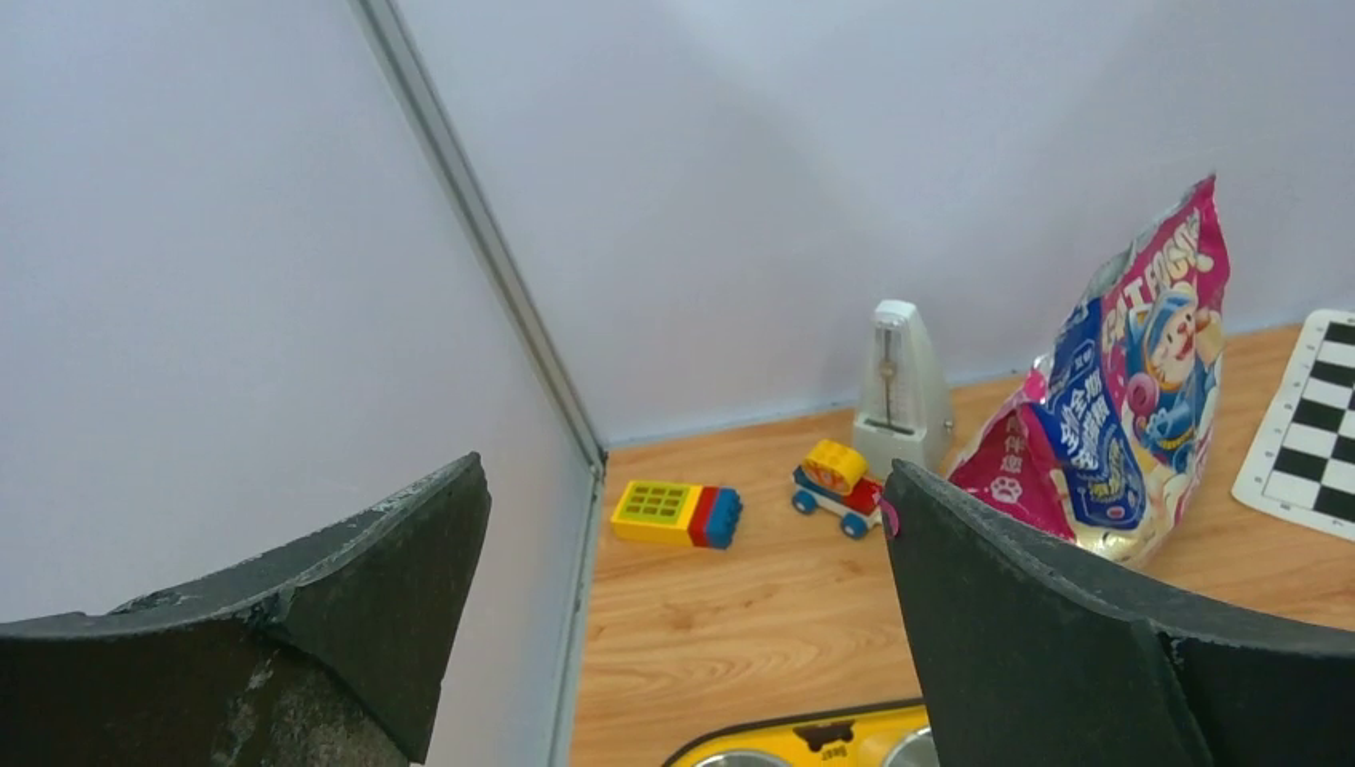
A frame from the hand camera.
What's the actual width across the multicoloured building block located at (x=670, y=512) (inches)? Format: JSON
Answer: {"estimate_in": 2.8}
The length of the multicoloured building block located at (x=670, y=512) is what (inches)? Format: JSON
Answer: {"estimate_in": 5.8}
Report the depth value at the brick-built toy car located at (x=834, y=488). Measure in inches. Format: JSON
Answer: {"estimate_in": 28.4}
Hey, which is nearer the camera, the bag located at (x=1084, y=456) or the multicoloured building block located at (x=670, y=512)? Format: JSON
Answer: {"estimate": "bag"}
